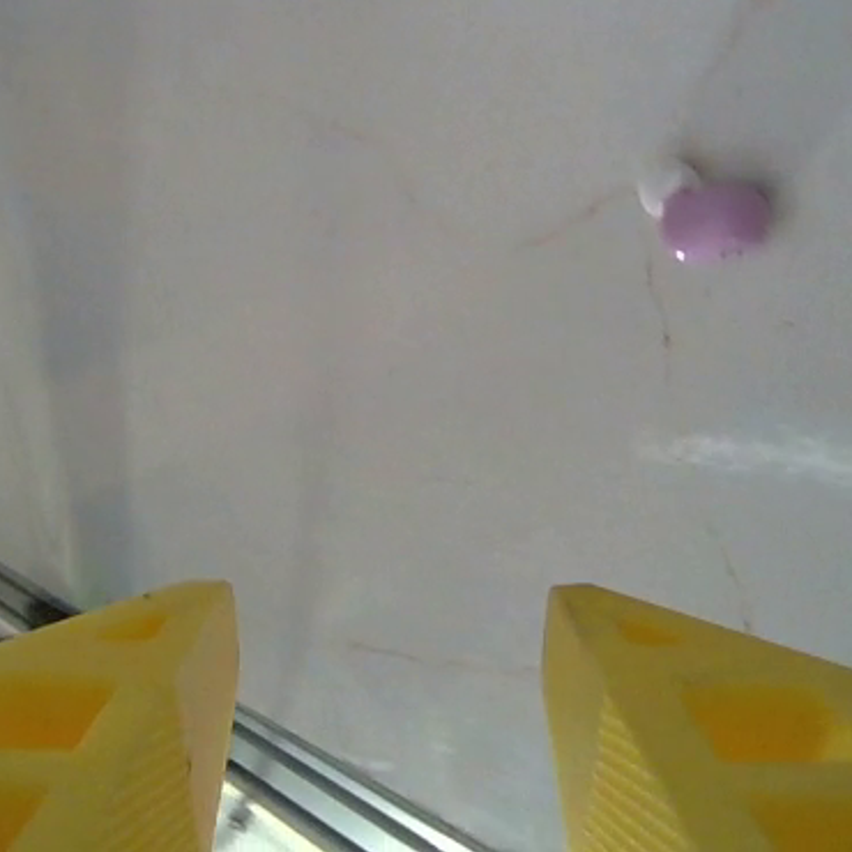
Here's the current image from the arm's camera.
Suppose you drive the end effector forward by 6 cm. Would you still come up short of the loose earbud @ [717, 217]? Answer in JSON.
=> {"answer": true}
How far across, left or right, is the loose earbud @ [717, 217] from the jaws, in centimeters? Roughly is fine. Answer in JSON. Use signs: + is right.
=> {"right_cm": 7}
